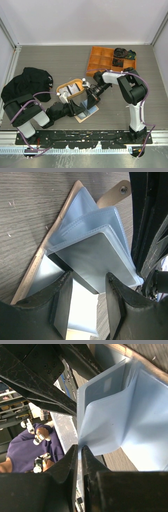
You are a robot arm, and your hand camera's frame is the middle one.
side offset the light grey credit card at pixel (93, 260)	0.2 in to the right
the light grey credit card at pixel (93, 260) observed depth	5.4 in
